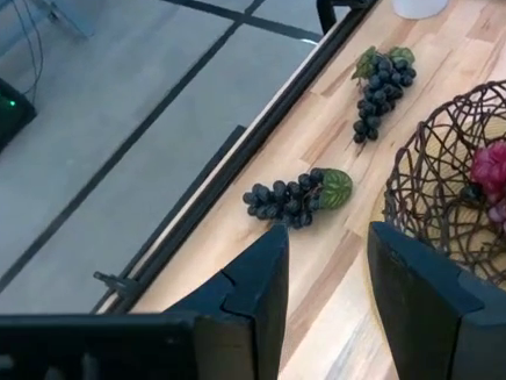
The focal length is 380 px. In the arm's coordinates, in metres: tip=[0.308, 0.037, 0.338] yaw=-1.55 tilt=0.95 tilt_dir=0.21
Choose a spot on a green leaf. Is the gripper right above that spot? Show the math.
Green leaf: at (337, 181)
Going straight down, the gripper lands at: (390, 369)
Error right in the picture ≈ -0.035 m
Error up in the picture ≈ 0.213 m
Picture right, in the arm's axes = (cos(yaw), sin(yaw)) = (cos(-1.55), sin(-1.55)) = (0.021, -1.000)
Picture up, in the arm's axes = (-sin(yaw), cos(yaw)) = (1.000, 0.021)
Move = error right · picture right + error up · picture up = -0.035 · (0.021, -1.000) + 0.213 · (1.000, 0.021) = (0.212, 0.039) m
New position = tip + move = (0.308, 0.037) + (0.212, 0.039) = (0.520, 0.076) m
Distance to move = √(0.212² + 0.039²) = 0.216 m
Lined up (within 0.02 m)? 0.216 ≥ 0.02, so no
